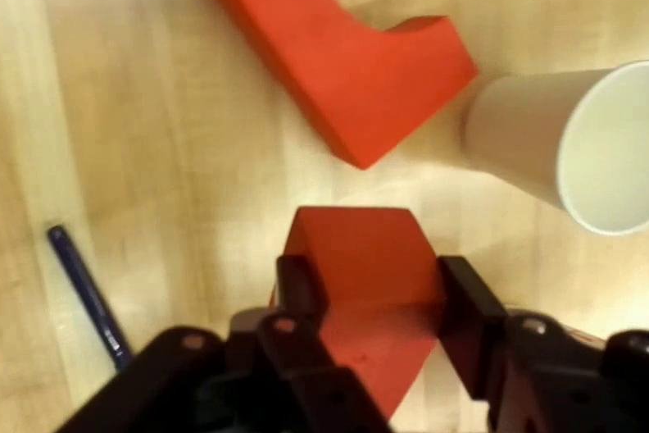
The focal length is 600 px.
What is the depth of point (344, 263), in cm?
15.5
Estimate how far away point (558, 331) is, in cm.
12.5
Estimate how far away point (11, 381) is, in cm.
31.7
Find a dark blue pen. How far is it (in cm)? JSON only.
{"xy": [96, 307], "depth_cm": 31.2}
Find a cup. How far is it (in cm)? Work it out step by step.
Location: (591, 134)
Opposite edges: (578, 72), (595, 232)
Size in pixels = sqrt((595 - 578)**2 + (232 - 72)**2) = 161 px
Actual size ~ 7.3 cm
Depth = focal length * actual size / size in pixels = 600 * 7.3 / 161 = 27.2 cm
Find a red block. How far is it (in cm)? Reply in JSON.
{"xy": [369, 79], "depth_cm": 28.4}
